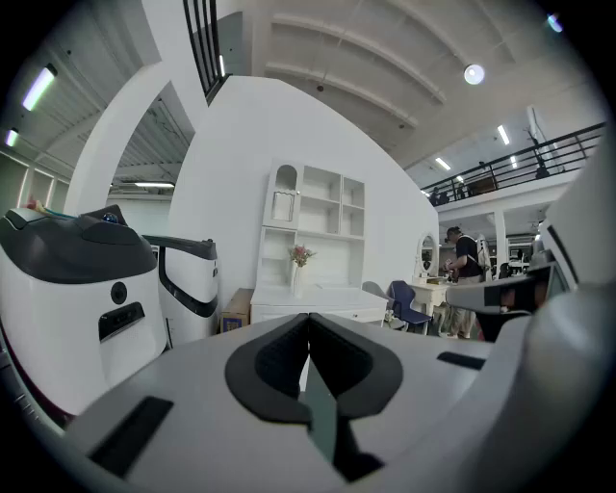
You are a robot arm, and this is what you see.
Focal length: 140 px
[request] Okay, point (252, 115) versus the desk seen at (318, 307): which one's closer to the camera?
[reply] The desk seen at (318, 307)
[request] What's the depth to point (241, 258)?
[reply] 1.32m
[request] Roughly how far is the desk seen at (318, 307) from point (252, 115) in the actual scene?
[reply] 2.18m
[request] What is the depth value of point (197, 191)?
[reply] 1.21m
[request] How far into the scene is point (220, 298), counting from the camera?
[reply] 1.24m
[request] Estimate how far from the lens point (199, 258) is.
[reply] 0.76m
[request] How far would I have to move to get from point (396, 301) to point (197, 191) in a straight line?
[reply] 2.51m
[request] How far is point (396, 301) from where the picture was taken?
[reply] 1.53m
